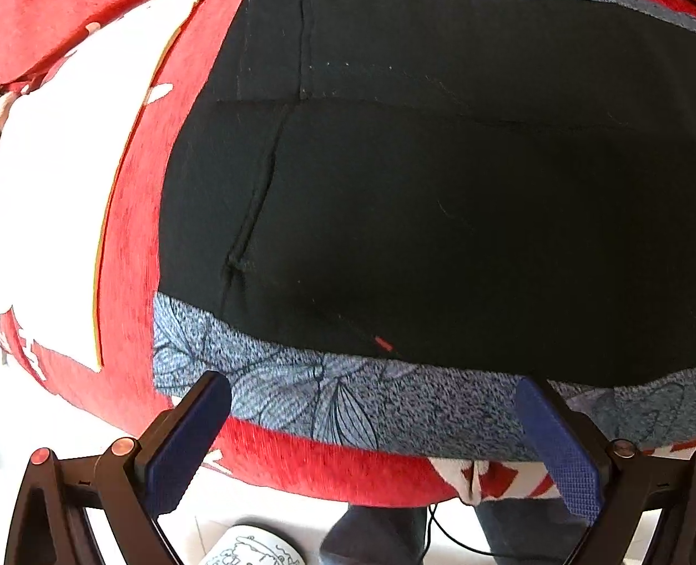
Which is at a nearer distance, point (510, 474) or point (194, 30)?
point (510, 474)

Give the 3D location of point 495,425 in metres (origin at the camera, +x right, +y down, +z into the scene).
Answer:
(0.067, 0.067, 0.137)

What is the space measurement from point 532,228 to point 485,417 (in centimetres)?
9.0

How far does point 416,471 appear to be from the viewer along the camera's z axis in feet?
0.59

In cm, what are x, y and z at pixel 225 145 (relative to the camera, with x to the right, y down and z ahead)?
(-6.3, -6.9, 15.6)

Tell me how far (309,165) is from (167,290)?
101 millimetres

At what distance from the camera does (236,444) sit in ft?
0.64

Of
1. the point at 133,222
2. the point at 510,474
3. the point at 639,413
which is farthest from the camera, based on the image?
the point at 133,222

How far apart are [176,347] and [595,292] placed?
0.713 ft

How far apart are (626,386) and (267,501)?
820 mm

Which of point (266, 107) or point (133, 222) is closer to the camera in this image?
point (266, 107)

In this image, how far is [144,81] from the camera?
0.21 m

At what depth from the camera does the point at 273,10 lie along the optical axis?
17.9cm

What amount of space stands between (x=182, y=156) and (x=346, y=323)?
0.12 metres

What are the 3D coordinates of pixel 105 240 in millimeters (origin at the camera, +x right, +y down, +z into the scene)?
(-184, -30, 210)

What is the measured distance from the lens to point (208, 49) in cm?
20.5

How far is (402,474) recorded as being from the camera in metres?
0.18

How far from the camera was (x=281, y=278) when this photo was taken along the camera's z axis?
0.502 ft

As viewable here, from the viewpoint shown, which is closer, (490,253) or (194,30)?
(490,253)

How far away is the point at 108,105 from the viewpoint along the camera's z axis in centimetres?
22.0

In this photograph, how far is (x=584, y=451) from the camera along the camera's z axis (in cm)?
6.1

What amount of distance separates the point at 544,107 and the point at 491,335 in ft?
0.43

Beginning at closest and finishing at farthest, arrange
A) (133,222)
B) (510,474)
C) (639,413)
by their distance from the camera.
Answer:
(639,413), (510,474), (133,222)
